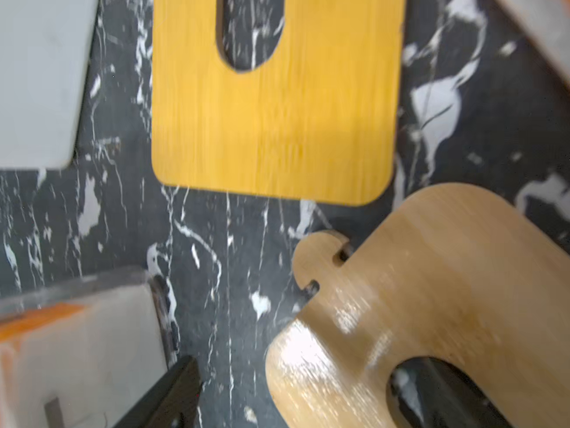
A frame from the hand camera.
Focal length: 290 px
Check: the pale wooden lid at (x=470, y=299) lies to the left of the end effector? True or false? False.
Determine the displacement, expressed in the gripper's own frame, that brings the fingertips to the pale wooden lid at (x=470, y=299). Right by 4.8 cm / up by 2.3 cm / forward by 0.5 cm.
